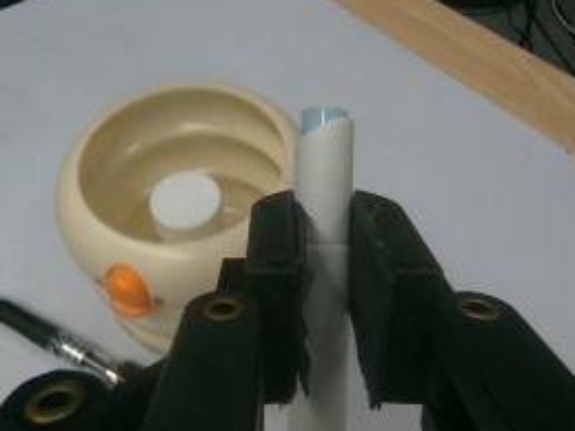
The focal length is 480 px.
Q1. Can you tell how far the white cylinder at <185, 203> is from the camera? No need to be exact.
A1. Around 169 mm.

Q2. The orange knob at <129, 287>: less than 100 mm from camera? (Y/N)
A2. N

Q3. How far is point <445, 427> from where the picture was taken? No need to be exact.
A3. Roughly 71 mm.

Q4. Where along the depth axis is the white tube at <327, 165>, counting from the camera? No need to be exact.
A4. The white tube at <327, 165> sits about 93 mm away.

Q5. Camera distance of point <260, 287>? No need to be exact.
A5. About 76 mm from the camera.

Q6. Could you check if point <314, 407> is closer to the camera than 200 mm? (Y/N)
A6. Y

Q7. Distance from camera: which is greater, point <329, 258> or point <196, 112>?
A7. Point <196, 112> is further.

